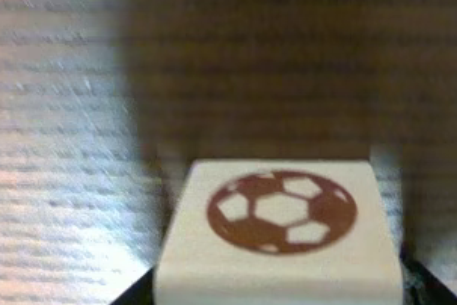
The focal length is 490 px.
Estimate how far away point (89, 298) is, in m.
0.099
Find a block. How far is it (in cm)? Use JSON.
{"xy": [279, 274], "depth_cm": 6.0}
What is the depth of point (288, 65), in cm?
7.6
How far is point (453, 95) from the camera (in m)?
0.077
